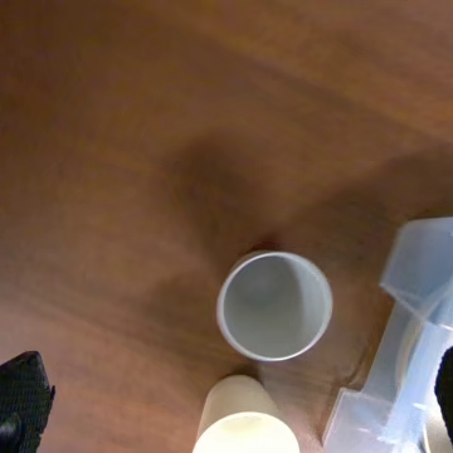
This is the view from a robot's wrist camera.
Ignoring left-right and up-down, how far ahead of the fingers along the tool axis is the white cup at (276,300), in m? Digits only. 0.228
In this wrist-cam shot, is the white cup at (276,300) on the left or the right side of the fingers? right
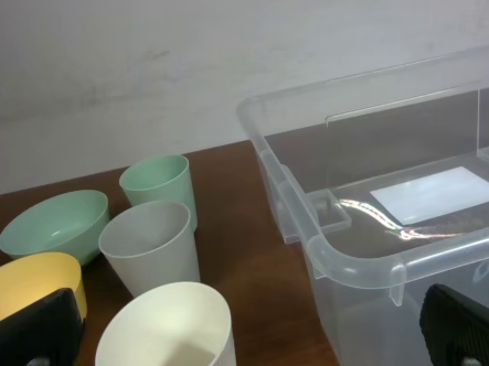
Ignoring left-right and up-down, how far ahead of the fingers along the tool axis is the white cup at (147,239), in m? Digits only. 0.202
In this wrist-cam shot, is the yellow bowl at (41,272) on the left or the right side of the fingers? left
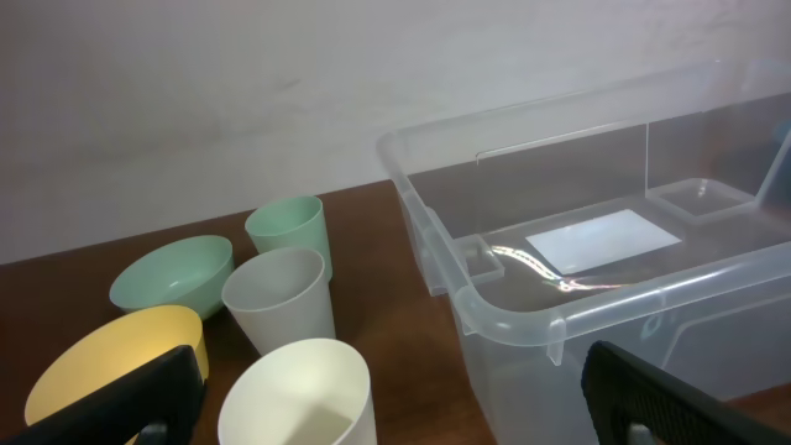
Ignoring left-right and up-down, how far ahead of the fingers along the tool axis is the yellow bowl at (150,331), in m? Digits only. 0.193
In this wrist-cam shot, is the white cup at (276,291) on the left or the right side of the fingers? left
